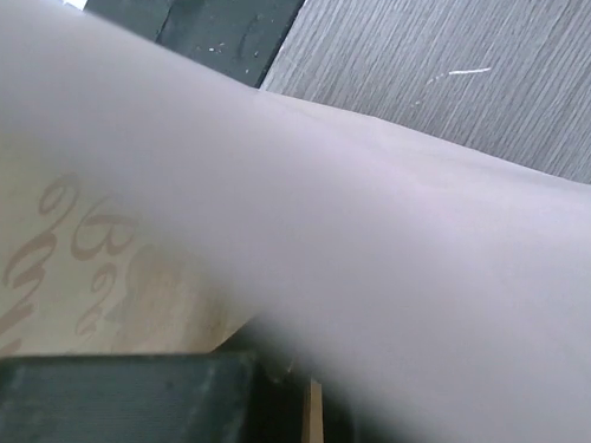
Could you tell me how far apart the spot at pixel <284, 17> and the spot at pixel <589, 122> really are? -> 18.7 cm
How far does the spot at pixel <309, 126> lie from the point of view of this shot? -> 26.4 cm
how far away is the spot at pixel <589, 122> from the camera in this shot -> 26.0 cm
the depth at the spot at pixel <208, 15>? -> 25.6 cm
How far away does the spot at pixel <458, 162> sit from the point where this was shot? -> 26.8 cm
